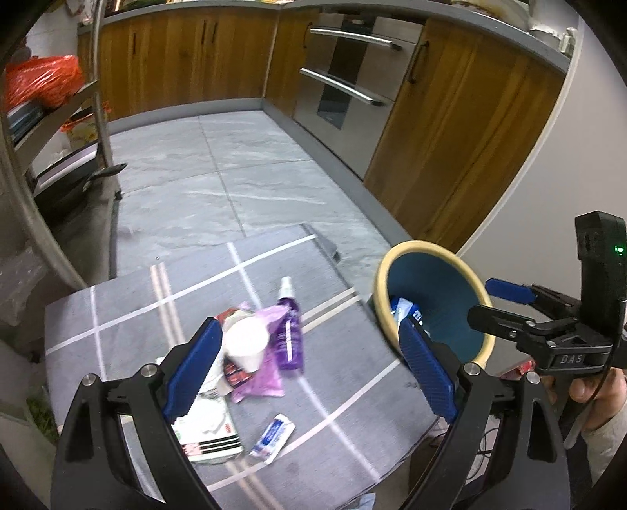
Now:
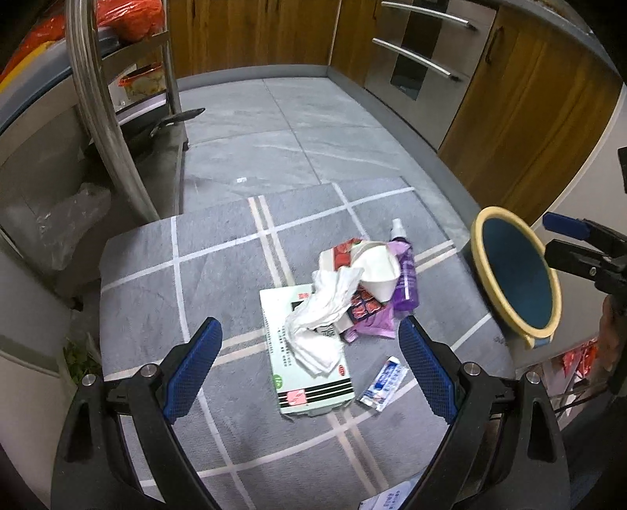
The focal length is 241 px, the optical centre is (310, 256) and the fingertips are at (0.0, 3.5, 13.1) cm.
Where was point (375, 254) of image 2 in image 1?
[241, 327]
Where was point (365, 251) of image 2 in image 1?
[233, 324]
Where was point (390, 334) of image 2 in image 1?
[277, 393]
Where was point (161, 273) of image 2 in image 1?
[86, 340]
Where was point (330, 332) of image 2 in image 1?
[215, 395]
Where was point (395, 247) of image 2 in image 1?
[270, 315]
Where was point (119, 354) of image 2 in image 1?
[62, 406]
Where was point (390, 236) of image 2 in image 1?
[278, 296]
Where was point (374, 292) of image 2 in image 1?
[240, 364]
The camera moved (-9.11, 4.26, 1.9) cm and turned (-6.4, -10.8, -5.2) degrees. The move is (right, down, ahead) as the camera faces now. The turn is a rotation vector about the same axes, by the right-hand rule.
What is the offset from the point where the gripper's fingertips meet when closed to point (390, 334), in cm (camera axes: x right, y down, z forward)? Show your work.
Same point in image 1: (277, 393)
Lens distortion: too large to triangulate
Depth by eye ≈ 24.8 cm
Right of the camera ≈ 8.9 cm
Down from the camera ≈ 8.6 cm
From the fingertips = (right, down, depth) − fingertips = (8.9, 8.6, 24.8) − (0.0, 3.5, 13.1) = (8.9, 5.1, 11.7) cm
Between the fingers? no
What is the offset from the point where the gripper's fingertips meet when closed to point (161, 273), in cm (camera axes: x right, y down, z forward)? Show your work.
Same point in image 1: (86, 340)
Lens distortion: too large to triangulate
Depth by eye ≈ 25.3 cm
Right of the camera ≈ -18.1 cm
Down from the camera ≈ 2.0 cm
From the fingertips = (right, down, depth) − fingertips = (-18.1, 2.0, 25.3) − (0.0, 3.5, 13.1) = (-18.1, -1.5, 12.2) cm
Between the fingers? no
